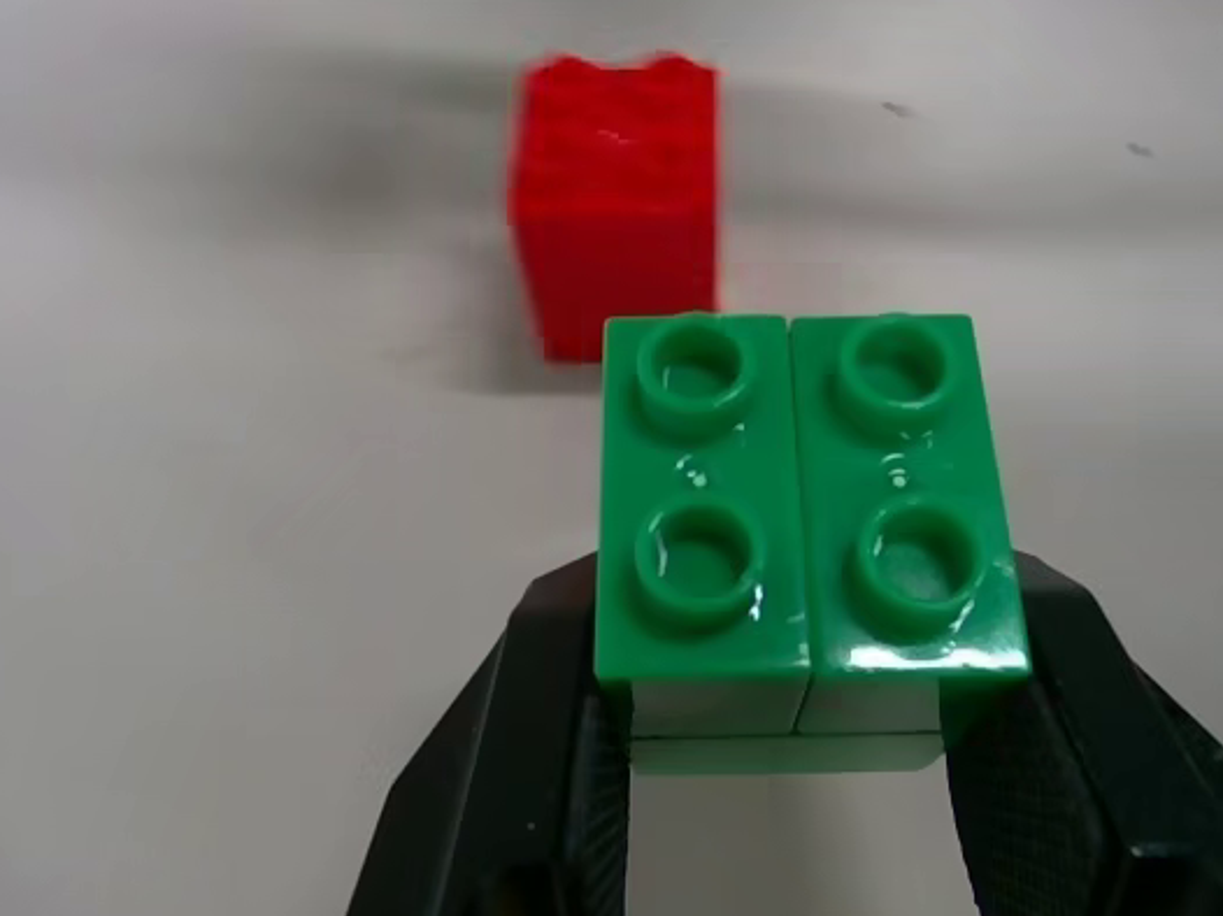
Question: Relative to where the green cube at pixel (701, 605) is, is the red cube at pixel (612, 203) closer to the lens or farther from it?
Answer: farther

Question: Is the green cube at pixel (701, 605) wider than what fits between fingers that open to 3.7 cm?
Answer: no

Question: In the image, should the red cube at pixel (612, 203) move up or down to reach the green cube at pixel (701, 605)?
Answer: down

